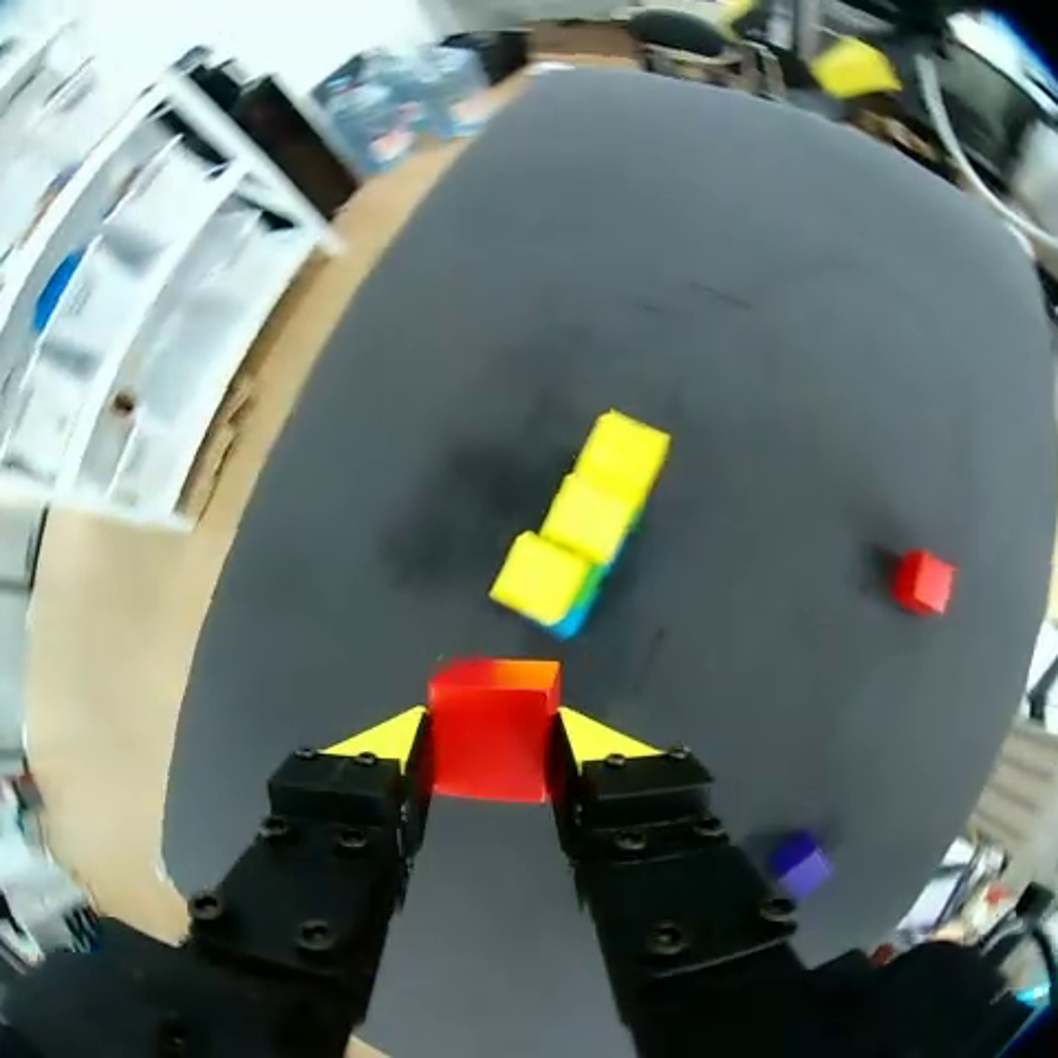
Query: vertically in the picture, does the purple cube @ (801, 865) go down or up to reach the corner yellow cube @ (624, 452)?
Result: up
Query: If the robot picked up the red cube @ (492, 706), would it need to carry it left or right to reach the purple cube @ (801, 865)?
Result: right
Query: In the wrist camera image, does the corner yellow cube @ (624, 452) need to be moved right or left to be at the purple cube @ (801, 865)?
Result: right
